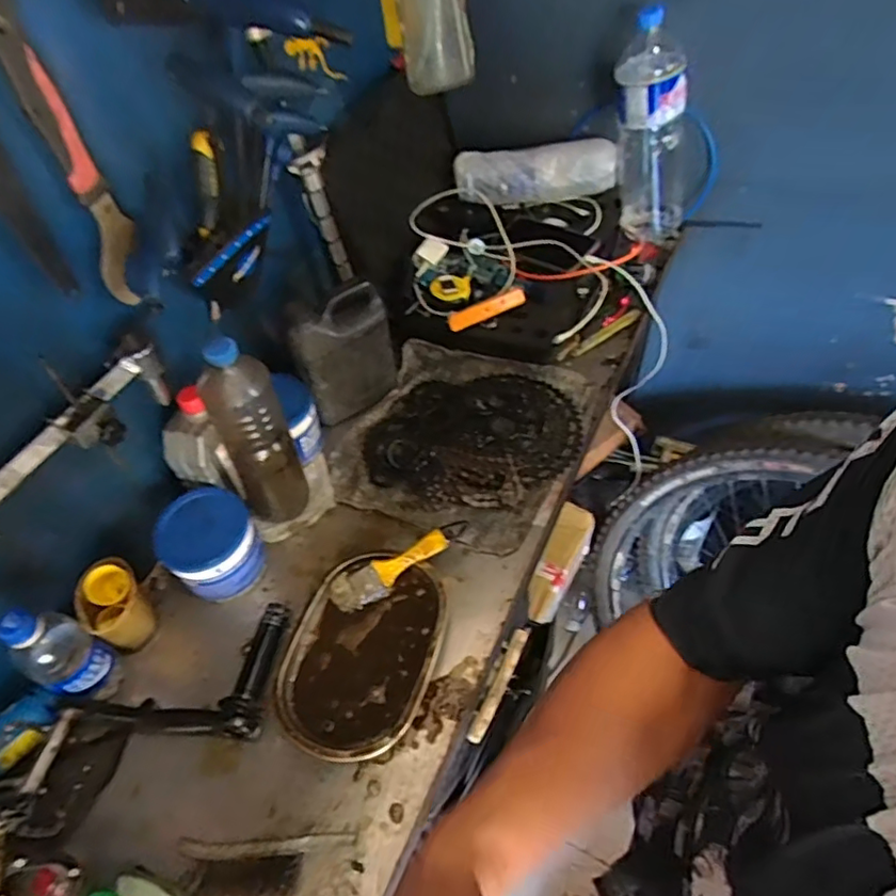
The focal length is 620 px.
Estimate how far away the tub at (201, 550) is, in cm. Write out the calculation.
Edge pixels: (208, 487), (208, 601)
Real size ≈ 13.1 cm
Size in the image = 601 − 487 = 114 px
Distance = focal length × real size ÷ size in the image = 620 × 13.1 ÷ 114 = 71.2 cm
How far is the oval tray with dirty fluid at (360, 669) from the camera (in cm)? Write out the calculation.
Edge pixels: (392, 554), (304, 752)
Real size ≈ 22.8 cm
Size in the image = √((392 − 304)² + (752 − 554)²) = 217 px
Distance = focal length × real size ÷ size in the image = 620 × 22.8 ÷ 217 = 65.1 cm
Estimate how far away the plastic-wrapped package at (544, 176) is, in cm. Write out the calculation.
Edge pixels: (456, 182), (617, 165)
Real size ≈ 26.0 cm
Size in the image = √((617 − 456)² + (182 − 165)²) = 162 px
Distance = focal length × real size ÷ size in the image = 620 × 26.0 ÷ 162 = 99.5 cm
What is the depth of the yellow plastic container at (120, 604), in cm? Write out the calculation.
Edge pixels: (92, 565), (138, 650)
Real size ≈ 10.6 cm
Size in the image = √((138 − 92)² + (650 − 565)²) = 97 px
Distance = focal length × real size ÷ size in the image = 620 × 10.6 ÷ 97 = 67.8 cm
